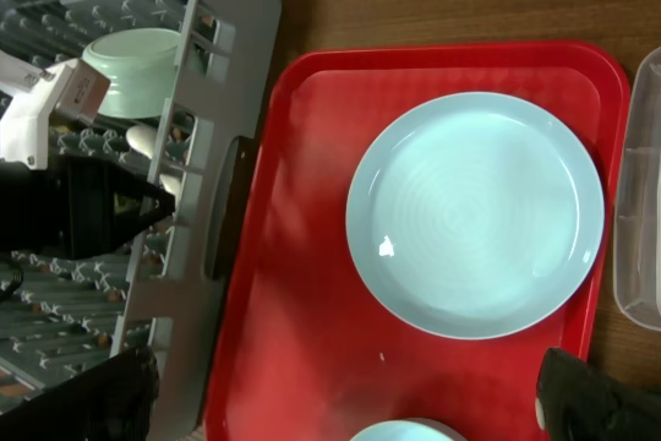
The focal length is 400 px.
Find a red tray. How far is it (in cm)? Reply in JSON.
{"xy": [328, 369], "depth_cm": 34.3}
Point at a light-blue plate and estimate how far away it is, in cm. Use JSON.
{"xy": [475, 206], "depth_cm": 30.7}
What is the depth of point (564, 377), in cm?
8.4
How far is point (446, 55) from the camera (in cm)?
32.6
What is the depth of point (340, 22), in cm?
38.9
